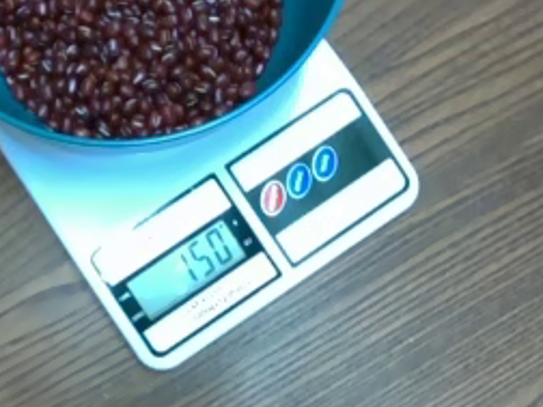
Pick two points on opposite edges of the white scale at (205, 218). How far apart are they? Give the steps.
Physical span ≈ 15.0 cm
Edge pixels: (66, 246), (340, 63)
Span in pixels = √((340 - 66)² + (246 - 63)²) = 329 px
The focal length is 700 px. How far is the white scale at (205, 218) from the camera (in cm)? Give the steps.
Depth = focal length · physical span / span in pixels = 700 · 15.0 / 329 = 31.9 cm
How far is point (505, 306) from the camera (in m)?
0.328
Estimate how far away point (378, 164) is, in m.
0.319
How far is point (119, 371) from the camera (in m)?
0.325
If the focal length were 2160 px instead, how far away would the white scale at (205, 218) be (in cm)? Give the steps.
Depth = focal length · physical span / span in pixels = 2160 · 15.0 / 329 = 98.5 cm
